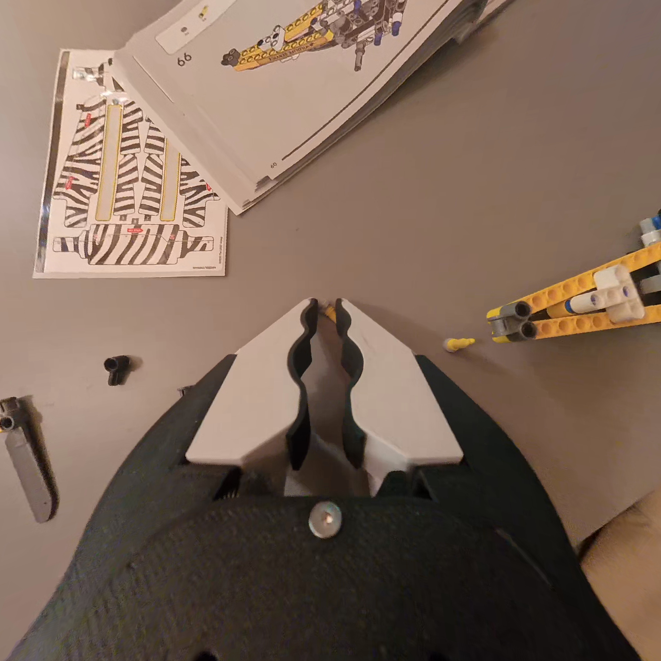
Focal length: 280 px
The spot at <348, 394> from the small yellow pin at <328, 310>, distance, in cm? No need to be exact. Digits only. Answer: 8
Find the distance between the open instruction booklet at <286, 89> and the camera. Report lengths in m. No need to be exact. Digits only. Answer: 0.16
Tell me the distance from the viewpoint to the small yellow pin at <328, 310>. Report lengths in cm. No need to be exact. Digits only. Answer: 15
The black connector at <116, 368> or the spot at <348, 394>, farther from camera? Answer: black connector at <116, 368>
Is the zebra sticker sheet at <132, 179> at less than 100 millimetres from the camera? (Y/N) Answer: N.
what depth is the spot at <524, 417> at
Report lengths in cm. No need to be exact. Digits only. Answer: 15
